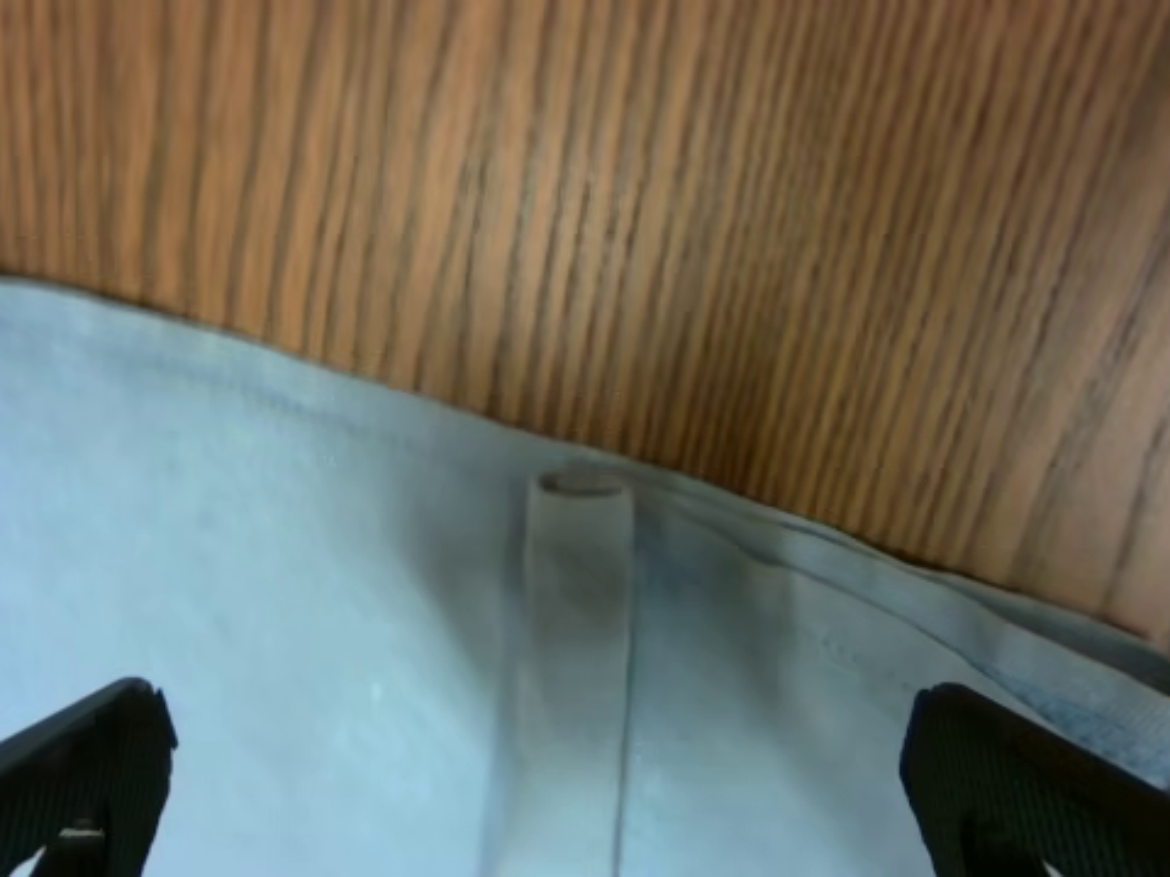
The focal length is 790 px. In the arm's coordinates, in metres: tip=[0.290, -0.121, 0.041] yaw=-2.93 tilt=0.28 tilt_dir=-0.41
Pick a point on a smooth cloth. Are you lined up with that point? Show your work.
Smooth cloth: at (520, 661)
Spot straight below the gripper: (600, 559)
Error right in the image: about -0.015 m
Error up in the image: about -0.023 m
Image right, in the arm's axes = (cos(yaw), sin(yaw)) = (cos(-2.93), sin(-2.93)) = (-0.978, -0.210)
Image up, in the arm's axes = (-sin(yaw), cos(yaw)) = (0.210, -0.978)
Move = error right * image right + error up * image up = -0.015 * (-0.978, -0.210) + (-0.023) * (0.210, -0.978) = (0.010, 0.026) m
New position = tip + move = (0.290, -0.121) + (0.010, 0.026) = (0.300, -0.095) m
Distance to move = sqrt(0.010^2 + 0.026^2) = 0.028 m
Lined up (within 0.02 m)? 0.028 >= 0.02, so no
